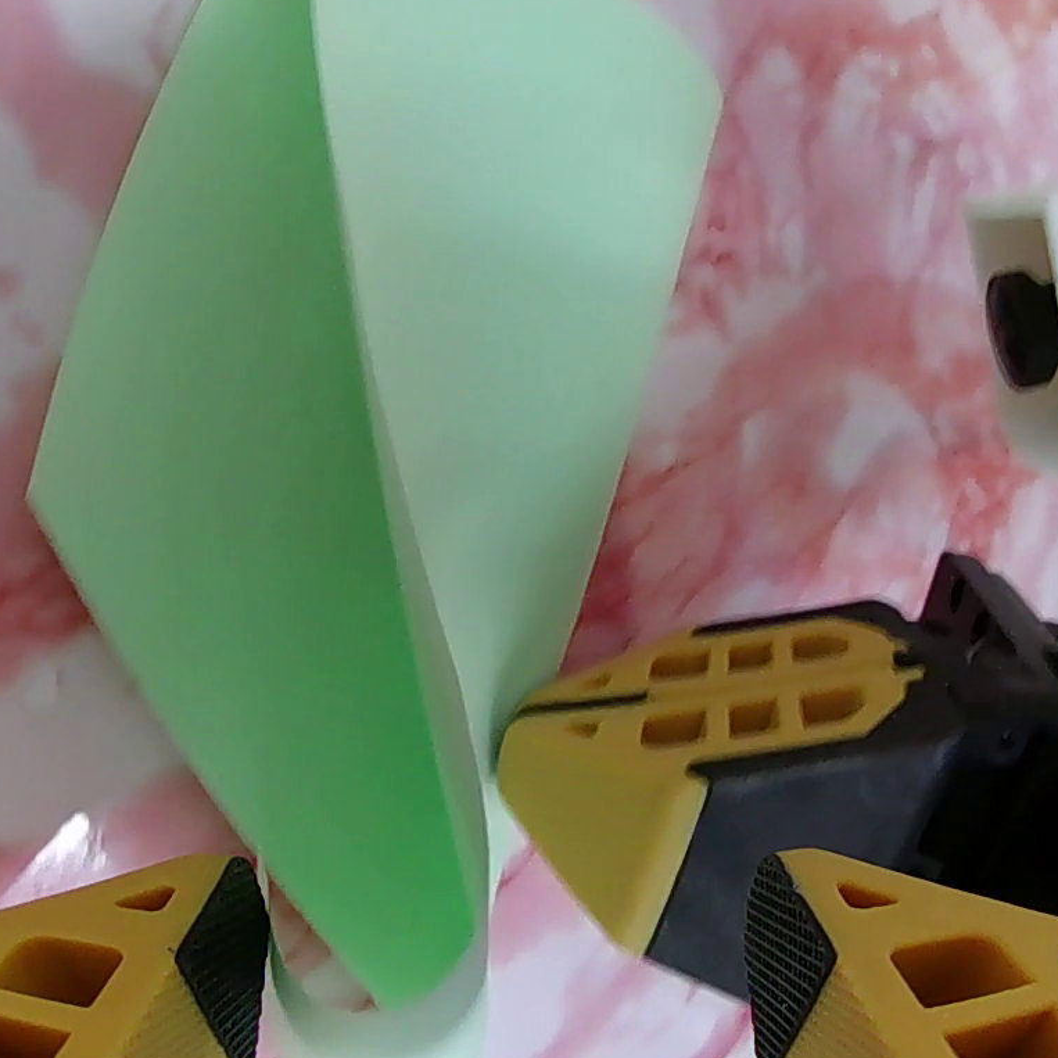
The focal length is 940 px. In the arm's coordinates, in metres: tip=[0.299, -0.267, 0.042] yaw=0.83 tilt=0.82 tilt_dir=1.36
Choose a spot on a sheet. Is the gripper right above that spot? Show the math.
Sheet: at (261, 416)
Spot straight below the gripper: (275, 770)
Error right in the picture: about 0.001 m
Error up in the picture: about 0.047 m
Picture right, in the arm's axes = (cos(yaw), sin(yaw)) = (cos(0.83), sin(0.83)) = (0.675, 0.738)
Picture up, in the arm's axes = (-sin(yaw), cos(yaw)) = (-0.738, 0.675)
Move = error right * picture right + error up * picture up = 0.001 * (0.675, 0.738) + 0.047 * (-0.738, 0.675) = (-0.034, 0.032) m
Goal = tip + move = (0.299, -0.267) + (-0.034, 0.032) = (0.265, -0.235) m
Length of the move = sqrt((-0.034)^2 + 0.032^2) = 0.047 m
Lined up (within 0.02 m)? 0.047 >= 0.02, so no
